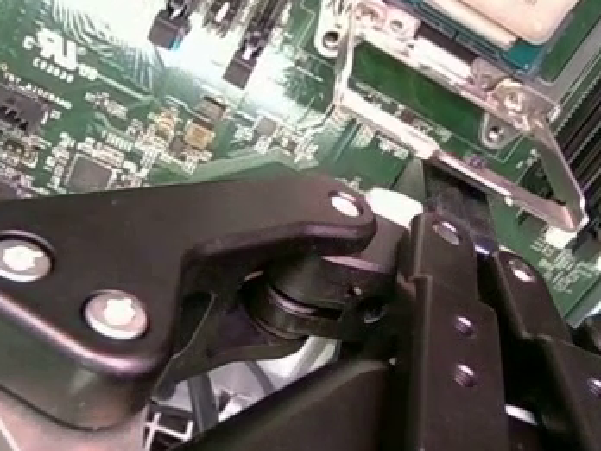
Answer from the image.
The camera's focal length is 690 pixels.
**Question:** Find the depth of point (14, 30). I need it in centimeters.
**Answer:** About 19.6 centimeters

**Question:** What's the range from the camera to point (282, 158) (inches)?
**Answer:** About 8.3 inches

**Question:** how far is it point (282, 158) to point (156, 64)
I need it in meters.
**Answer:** About 0.044 meters

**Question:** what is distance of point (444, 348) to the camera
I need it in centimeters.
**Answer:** About 8.5 centimeters

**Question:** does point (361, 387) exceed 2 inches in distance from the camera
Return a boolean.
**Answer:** True

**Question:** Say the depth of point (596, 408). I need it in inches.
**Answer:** About 3.3 inches

